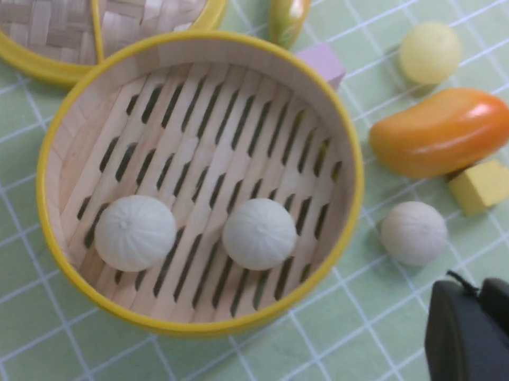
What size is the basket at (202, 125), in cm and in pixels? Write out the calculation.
True size ≈ 21.7 cm
Opposite edges: (37, 183), (363, 183)
Apparent size = 363 - 37 = 326 px
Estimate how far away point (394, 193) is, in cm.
41.1
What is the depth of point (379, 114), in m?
0.431
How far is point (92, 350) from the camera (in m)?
0.343
